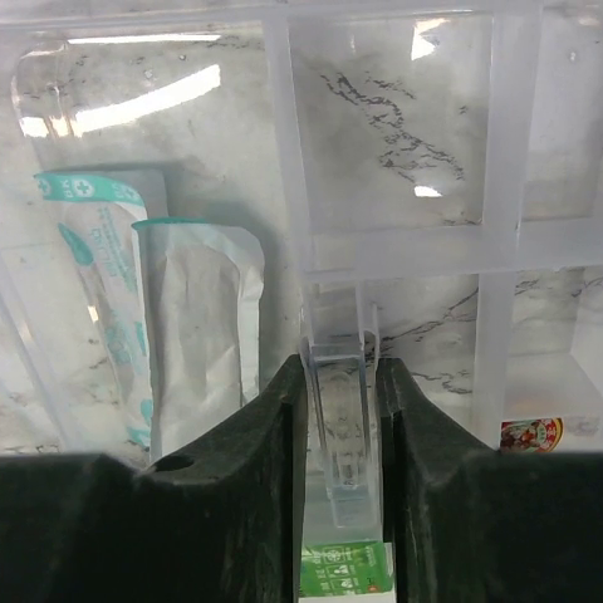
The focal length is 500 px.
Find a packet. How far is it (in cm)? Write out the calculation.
Position in the image: (199, 277)
Endpoints: (149, 339), (258, 331)
Size in pixels = sqrt((258 - 149)**2 + (339 - 331)**2) = 109 px
Physical size ~ 3.1 cm
Distance from the camera = focal length * physical size / size in pixels = 500 * 3.1 / 109 = 14.2 cm
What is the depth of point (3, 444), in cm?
16.4
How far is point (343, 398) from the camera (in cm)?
14.2
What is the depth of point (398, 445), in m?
0.090
